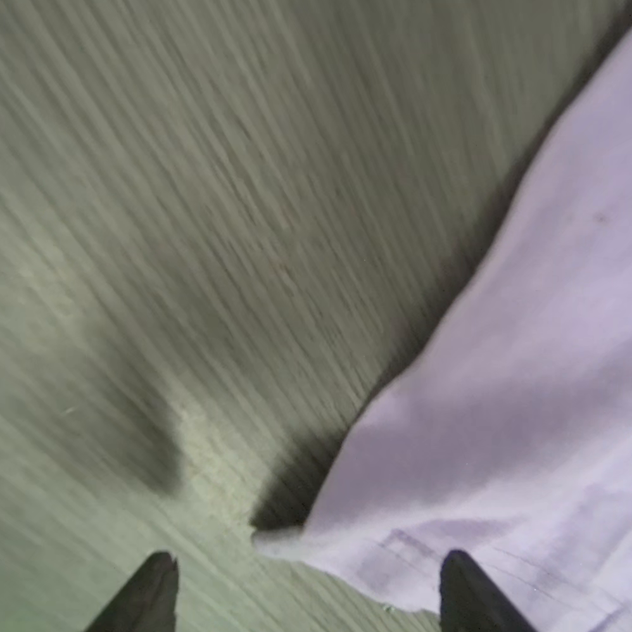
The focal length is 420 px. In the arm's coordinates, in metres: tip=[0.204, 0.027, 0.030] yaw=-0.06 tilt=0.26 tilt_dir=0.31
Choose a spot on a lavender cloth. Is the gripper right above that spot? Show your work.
Lavender cloth: pixel (603, 433)
Going straight down, the gripper lands at: (277, 503)
Gap right in the picture ~ 0.103 m
Gap up in the picture ~ 0.007 m
Picture right, in the arm's axes = (cos(yaw), sin(yaw)) = (cos(-0.06), sin(-0.06)) = (0.998, -0.060)
Picture up, in the arm's axes = (-sin(yaw), cos(yaw)) = (0.060, 0.998)
Move = gap right * picture right + gap up * picture up = 0.103 * (0.998, -0.060) + 0.007 * (0.060, 0.998) = (0.103, 0.001) m
New position = tip + move = (0.204, 0.027) + (0.103, 0.001) = (0.307, 0.028) m
Length of the move = sqrt(0.103**2 + 0.001**2) = 0.103 m
Lined up (within 0.02 m)? 0.103 >= 0.02, so no
